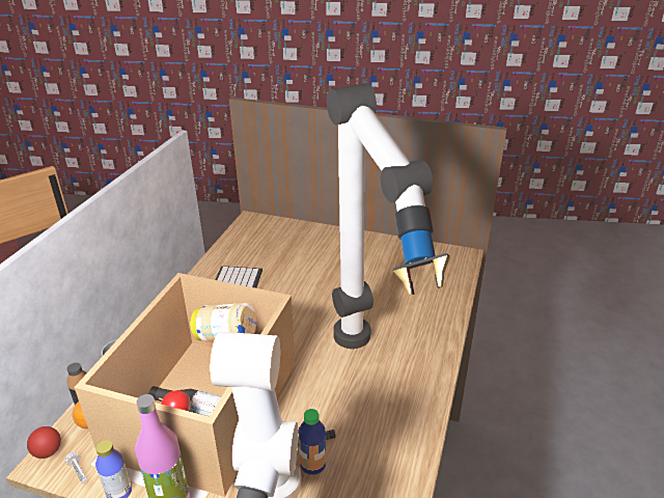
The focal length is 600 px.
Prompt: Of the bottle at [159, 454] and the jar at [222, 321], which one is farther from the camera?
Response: The jar.

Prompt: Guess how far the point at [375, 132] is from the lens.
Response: 1.24 m.

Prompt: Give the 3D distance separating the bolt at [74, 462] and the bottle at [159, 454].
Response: 0.32 m.

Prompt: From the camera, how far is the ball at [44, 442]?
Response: 1.27 m.

